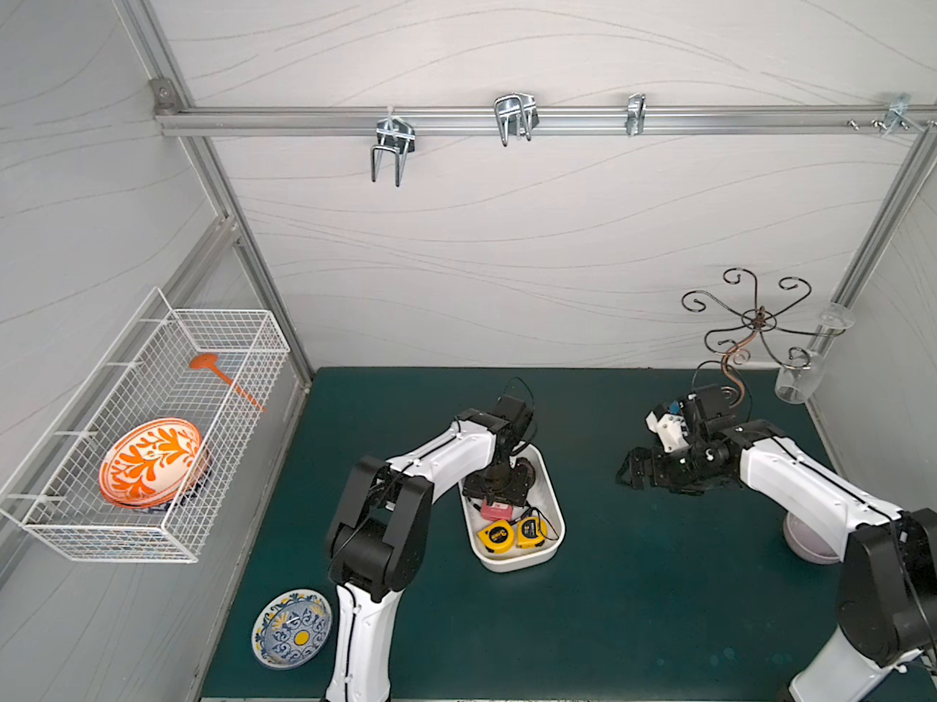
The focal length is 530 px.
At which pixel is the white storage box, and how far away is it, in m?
(542, 498), 1.007 m
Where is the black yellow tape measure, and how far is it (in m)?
(531, 531), 0.943 m
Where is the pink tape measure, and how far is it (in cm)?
(492, 510), 97.4 cm
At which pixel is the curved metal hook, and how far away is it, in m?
(515, 115), 0.785 m
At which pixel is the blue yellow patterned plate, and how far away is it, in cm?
(298, 624), 84.8 cm
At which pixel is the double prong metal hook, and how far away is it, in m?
(396, 134), 0.797 m
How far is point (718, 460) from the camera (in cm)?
67.1
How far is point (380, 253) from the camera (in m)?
1.025
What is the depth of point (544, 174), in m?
0.910
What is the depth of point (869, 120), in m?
0.813
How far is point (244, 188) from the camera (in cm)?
91.5
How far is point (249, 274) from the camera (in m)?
1.014
